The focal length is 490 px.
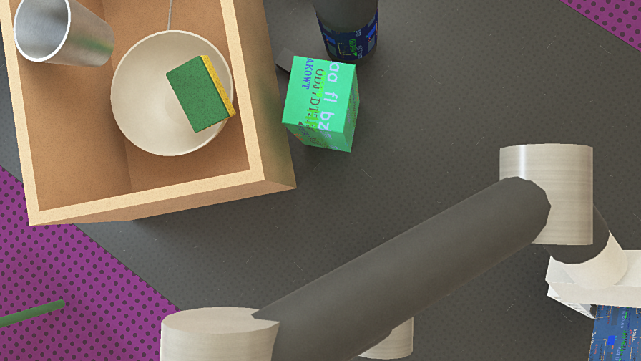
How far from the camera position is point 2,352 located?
163.3 cm

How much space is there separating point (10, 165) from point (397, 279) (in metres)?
0.69

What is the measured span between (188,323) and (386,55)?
0.53m

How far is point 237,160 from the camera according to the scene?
732 millimetres

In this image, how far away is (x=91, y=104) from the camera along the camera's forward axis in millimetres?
678

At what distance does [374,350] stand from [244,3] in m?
0.42

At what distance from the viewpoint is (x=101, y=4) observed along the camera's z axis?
0.76 m

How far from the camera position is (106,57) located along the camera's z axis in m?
0.59

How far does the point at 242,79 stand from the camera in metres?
0.51

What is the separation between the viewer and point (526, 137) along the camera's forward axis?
2.278 ft

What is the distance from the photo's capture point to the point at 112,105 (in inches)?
27.11

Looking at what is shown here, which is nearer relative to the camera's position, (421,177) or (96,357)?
(421,177)

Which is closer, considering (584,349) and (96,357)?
(584,349)

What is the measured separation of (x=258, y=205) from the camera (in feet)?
2.39

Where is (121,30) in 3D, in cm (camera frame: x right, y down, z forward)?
(-30.6, -23.1, 76.2)

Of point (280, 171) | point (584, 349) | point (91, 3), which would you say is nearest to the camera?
point (280, 171)

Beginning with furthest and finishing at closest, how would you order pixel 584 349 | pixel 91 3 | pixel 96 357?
pixel 96 357 → pixel 91 3 → pixel 584 349

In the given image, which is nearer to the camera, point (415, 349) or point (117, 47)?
point (415, 349)

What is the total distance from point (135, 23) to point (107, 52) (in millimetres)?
203

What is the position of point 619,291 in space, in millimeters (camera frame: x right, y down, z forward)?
(290, 107, 480)

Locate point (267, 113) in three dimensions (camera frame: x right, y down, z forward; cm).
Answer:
(-6.4, -8.1, 59.5)

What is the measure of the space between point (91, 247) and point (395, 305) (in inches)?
59.67

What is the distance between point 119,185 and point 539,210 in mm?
561
